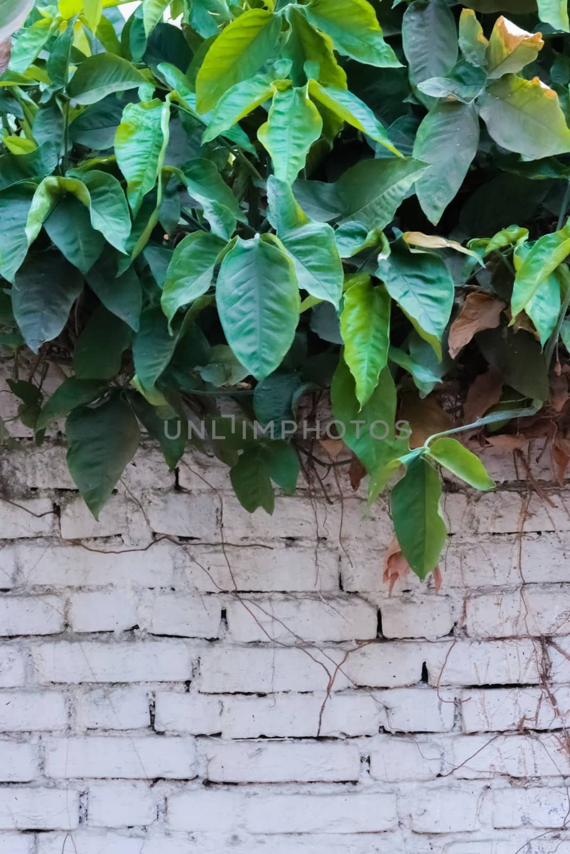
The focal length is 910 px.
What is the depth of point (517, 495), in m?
1.499
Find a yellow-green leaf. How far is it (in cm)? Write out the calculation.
Position in the image: (290, 132)
Opposite edges: (283, 180), (296, 88)
Apparent size = √((296 - 283)² + (180 - 88)²) = 93 px
Real size ≈ 10.2 cm
Depth = focal length × real size / apparent size = 910 × 10.2 / 93 = 99.8 cm
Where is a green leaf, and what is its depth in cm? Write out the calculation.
Position in the image: (257, 303)
Opposite edges: (254, 238), (262, 378)
Apparent size = √((262 - 254)² + (378 - 238)²) = 140 px
Real size ≈ 14.6 cm
Depth = focal length × real size / apparent size = 910 × 14.6 / 140 = 94.9 cm
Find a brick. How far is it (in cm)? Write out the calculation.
Position in the image: (114, 661)
Opposite edges: (33, 661), (196, 657)
Apparent size = √((196 - 33)² + (661 - 657)²) = 163 px
Real size ≈ 26.7 cm
Depth = focal length × real size / apparent size = 910 × 26.7 / 163 = 149.1 cm
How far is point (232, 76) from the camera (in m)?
1.067
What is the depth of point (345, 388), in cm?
110.9
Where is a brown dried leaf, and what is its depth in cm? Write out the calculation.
Position in the image: (474, 319)
Opposite edges: (450, 354), (494, 298)
Apparent size = √((494 - 450)² + (354 - 298)²) = 71 px
Real size ≈ 9.1 cm
Depth = focal length × real size / apparent size = 910 × 9.1 / 71 = 116.6 cm
